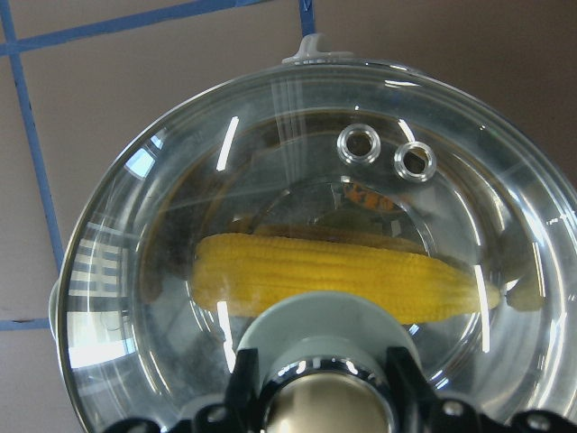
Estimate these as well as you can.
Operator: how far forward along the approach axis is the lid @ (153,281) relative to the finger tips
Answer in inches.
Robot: ~2.7 inches
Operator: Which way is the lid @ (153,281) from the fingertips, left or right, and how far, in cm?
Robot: Left 8.7 centimeters
